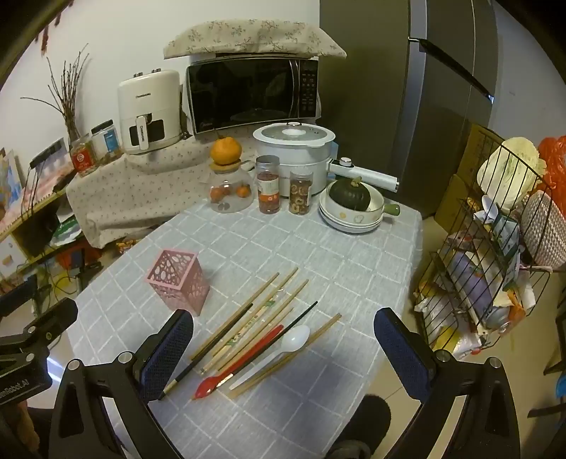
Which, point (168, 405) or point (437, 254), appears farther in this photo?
point (437, 254)

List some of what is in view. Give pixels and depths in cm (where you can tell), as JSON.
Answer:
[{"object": "black chopstick", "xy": [207, 349], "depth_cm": 32.2}, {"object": "white plastic spoon", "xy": [283, 348], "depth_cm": 32.2}, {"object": "wire rack", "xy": [495, 247]}, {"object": "pink perforated square holder", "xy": [178, 279]}, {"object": "red spoon", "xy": [226, 374], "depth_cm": 28.8}]

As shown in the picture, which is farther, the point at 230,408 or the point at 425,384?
the point at 230,408

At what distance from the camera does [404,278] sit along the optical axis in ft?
1.394

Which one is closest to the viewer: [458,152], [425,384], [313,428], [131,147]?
[425,384]

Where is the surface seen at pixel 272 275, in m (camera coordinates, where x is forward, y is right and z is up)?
(0.436, -0.024, -0.056)

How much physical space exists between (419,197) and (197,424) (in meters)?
1.055

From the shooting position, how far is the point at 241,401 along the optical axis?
0.867ft

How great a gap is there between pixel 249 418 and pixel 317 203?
55.1cm

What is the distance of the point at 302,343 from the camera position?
321mm

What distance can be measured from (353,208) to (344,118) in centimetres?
60.1

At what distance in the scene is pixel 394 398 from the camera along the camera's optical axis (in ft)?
1.455

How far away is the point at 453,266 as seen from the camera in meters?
0.439

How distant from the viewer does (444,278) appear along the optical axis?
474mm

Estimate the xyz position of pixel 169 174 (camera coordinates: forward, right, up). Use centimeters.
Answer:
(68.6, -42.0, 26.9)

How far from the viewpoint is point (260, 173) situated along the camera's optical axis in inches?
19.77

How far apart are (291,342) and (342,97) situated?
955 millimetres

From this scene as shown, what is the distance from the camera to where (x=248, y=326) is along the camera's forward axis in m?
0.353
